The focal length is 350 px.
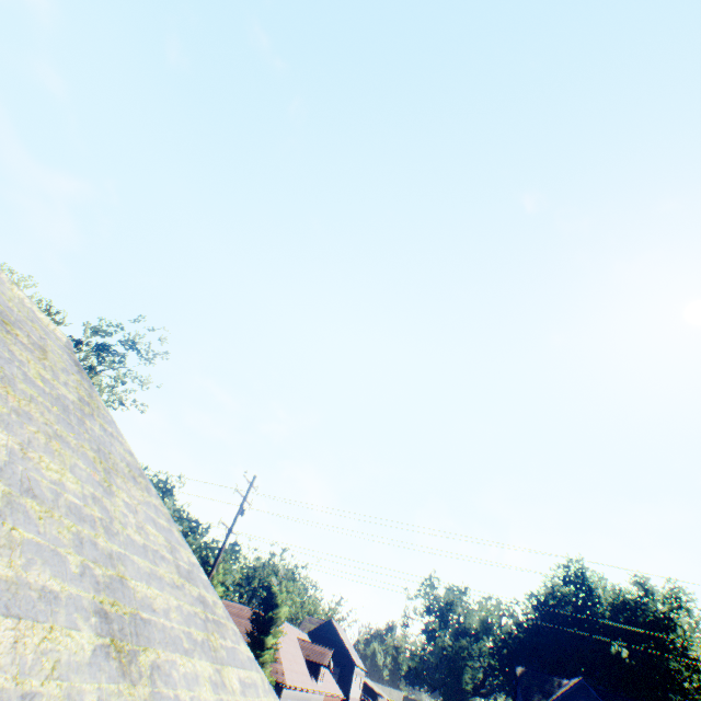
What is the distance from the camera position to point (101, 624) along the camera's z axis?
9.82ft

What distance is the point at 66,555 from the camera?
309 centimetres

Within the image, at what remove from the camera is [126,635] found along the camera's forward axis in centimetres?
321

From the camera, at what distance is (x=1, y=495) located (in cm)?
281

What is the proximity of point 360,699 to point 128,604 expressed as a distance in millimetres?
76251

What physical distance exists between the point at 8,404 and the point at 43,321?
113 inches

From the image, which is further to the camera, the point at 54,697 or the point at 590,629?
the point at 590,629

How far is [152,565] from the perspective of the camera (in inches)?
173

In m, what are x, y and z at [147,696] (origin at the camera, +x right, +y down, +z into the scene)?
(-1.74, 2.96, 3.01)

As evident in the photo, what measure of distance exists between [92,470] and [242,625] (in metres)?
39.2

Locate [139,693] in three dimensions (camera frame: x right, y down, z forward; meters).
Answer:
(-1.77, 2.88, 2.94)

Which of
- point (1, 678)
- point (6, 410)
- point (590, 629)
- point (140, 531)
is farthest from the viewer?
point (590, 629)

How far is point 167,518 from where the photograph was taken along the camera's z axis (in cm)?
574

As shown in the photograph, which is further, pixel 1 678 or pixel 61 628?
pixel 61 628

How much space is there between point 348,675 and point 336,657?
8.77ft

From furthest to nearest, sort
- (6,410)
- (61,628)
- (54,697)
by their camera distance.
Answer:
1. (6,410)
2. (61,628)
3. (54,697)

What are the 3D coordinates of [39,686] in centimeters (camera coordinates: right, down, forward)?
(-195, 211, 220)

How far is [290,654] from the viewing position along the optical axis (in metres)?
33.7

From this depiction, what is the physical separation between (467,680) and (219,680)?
94.3 m

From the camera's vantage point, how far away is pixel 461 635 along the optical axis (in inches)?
2835

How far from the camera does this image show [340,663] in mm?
52031

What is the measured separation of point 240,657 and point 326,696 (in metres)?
48.1

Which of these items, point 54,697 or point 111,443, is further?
point 111,443
